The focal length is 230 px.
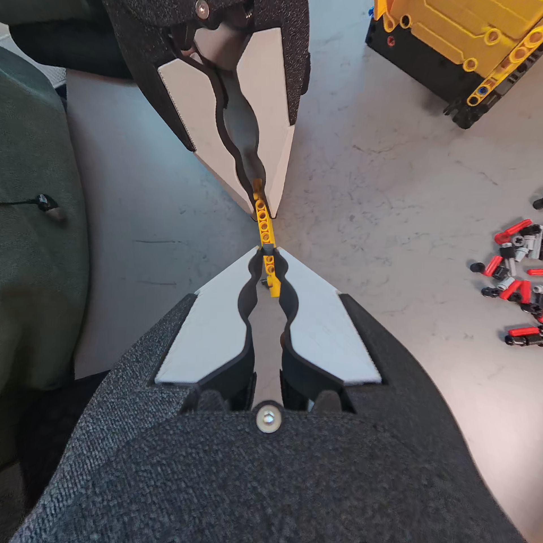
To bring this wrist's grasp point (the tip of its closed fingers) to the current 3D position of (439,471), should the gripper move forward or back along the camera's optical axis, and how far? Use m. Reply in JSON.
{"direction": "back", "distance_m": 0.109}

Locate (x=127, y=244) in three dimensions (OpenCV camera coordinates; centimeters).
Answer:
(-13.2, -2.4, 20.9)

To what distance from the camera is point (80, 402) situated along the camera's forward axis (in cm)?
19.2

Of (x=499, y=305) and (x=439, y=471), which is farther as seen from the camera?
(x=499, y=305)

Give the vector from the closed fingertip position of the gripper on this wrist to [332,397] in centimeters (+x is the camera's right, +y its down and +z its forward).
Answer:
(1.6, 4.7, -9.4)

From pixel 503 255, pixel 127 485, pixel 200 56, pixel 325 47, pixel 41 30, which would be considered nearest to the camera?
pixel 127 485

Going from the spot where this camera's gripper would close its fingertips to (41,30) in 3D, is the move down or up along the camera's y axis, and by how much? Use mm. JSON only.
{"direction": "up", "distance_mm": 203}

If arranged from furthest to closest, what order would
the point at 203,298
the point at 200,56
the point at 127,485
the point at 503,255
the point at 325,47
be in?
the point at 325,47 → the point at 503,255 → the point at 200,56 → the point at 203,298 → the point at 127,485

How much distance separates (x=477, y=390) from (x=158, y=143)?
32.5 centimetres

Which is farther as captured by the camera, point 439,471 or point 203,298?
point 203,298

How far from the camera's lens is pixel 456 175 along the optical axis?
170 millimetres

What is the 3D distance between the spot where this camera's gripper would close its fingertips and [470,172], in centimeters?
15.9

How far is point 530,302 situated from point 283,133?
0.204 m

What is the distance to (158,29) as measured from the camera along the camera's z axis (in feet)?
0.352

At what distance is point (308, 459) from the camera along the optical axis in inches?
1.78

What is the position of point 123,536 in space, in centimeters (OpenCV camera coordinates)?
(-2.4, 4.3, 3.7)

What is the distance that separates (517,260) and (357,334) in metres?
0.167

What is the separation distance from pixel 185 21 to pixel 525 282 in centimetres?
25.3

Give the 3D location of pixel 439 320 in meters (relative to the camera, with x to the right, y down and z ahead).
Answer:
(0.126, 0.037, 0.170)

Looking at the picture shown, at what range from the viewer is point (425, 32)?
0.456 ft

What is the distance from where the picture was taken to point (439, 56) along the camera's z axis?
5.94 inches

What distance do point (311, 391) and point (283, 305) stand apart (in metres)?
0.048

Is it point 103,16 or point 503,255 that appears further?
point 103,16

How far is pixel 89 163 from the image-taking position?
0.706 ft

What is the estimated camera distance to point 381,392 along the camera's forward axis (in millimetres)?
61

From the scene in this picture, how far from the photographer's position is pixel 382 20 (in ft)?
0.521

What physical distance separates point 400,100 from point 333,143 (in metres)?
0.059
